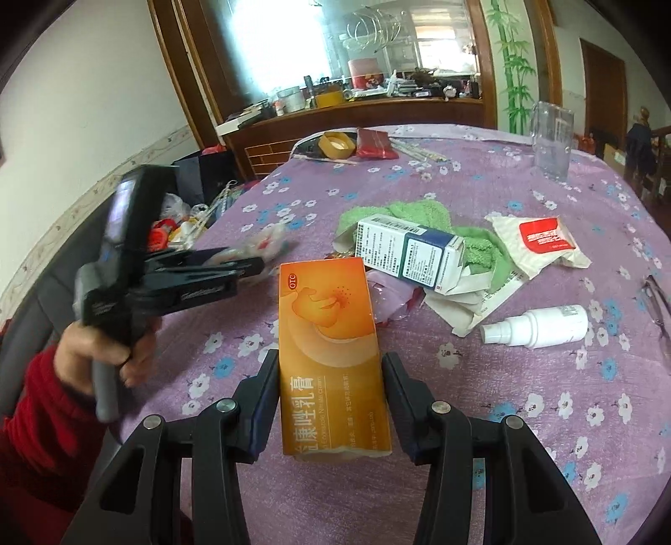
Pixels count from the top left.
| depth at the point at x=196, y=273 | 17.9 cm |
| distance from camera to the point at x=487, y=318 | 18.7 cm |
| nearer of the point at x=492, y=199 and the point at x=362, y=302 | the point at x=362, y=302 |
| closer to viewer the point at x=365, y=183 vs the point at x=519, y=402 | the point at x=519, y=402 |
| distance from the point at x=487, y=318 to the point at x=492, y=199 | 22.2 cm |
| 3D distance between the point at x=519, y=402 and the point at x=365, y=183 | 38.4 cm |
| the point at x=365, y=225 camera depth | 18.4 cm |
